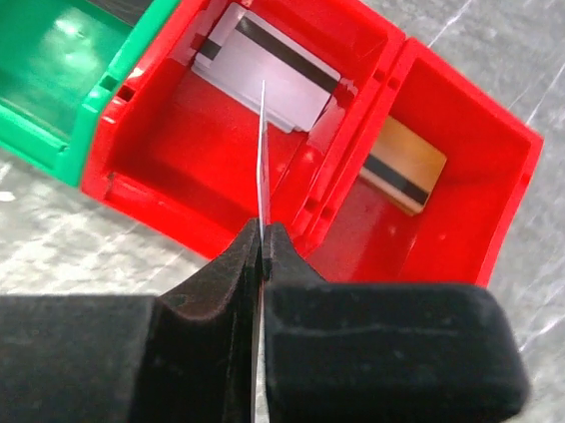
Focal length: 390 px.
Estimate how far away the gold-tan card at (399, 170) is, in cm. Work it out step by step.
Actual span ≈ 5.5 cm
Edges: (385, 193), (421, 138)
Apparent span = √((421 - 385)² + (193 - 138)²) = 66 px
Distance = focal length × actual span / apparent span = 390 × 5.5 / 66 = 32.5 cm
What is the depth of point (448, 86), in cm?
25.1
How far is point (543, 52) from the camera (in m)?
0.369
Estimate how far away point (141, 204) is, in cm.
22.7
